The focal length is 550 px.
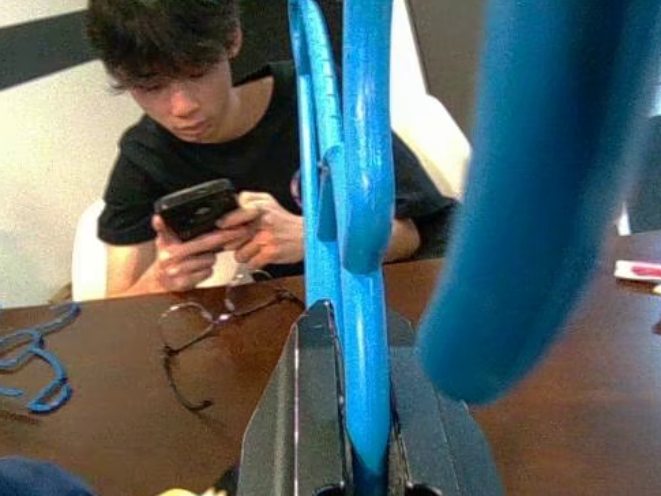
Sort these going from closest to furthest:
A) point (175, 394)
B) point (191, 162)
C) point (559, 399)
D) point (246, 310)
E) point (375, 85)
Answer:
point (375, 85)
point (559, 399)
point (175, 394)
point (246, 310)
point (191, 162)

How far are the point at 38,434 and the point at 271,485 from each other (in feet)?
1.65

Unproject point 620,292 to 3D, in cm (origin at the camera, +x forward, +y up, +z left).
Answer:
(40.1, -3.1, -20.5)

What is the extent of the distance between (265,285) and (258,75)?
15.30 inches

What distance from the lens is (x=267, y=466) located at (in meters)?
0.07

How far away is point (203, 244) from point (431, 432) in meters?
0.55

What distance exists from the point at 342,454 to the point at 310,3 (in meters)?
0.13

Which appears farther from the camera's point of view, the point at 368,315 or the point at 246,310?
the point at 246,310

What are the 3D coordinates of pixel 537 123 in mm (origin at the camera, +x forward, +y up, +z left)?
(44, 10, -16)

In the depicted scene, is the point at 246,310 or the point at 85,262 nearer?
the point at 246,310

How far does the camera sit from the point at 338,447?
67mm

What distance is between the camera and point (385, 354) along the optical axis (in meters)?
0.07

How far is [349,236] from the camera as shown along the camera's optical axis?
2.58 inches

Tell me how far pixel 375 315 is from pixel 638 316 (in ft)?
1.20

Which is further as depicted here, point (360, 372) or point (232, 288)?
point (232, 288)

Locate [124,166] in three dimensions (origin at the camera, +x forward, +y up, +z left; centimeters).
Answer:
(83.4, 12.6, 31.9)

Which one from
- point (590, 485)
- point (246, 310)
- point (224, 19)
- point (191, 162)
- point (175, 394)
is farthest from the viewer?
point (191, 162)

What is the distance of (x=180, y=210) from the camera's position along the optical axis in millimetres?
532

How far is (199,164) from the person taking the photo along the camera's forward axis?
2.667 feet

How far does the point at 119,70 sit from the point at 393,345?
0.68m

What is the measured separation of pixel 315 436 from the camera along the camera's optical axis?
69mm

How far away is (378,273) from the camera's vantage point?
7.0 cm

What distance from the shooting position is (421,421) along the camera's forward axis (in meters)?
0.07
